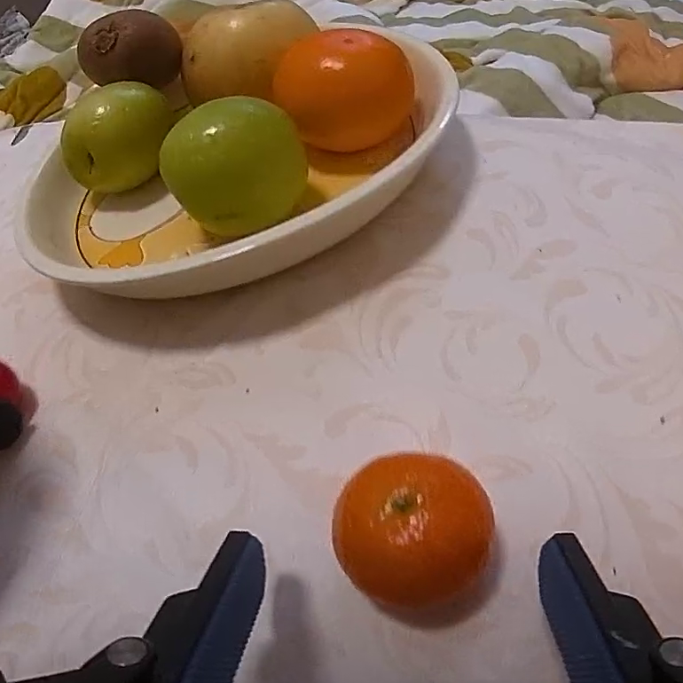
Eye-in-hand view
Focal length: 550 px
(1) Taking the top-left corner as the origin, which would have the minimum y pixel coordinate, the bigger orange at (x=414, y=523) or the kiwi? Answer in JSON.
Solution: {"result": "the kiwi"}
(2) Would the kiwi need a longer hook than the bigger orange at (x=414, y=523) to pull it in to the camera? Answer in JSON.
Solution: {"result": "yes"}
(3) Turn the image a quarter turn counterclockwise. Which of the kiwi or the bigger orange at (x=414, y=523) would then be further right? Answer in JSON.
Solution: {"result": "the bigger orange"}
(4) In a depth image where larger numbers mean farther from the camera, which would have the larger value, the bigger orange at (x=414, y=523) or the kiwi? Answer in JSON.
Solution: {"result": "the kiwi"}
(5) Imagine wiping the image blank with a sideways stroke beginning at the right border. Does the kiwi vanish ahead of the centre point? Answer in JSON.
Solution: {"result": "no"}
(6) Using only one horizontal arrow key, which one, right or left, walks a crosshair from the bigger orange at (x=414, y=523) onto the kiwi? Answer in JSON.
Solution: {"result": "left"}
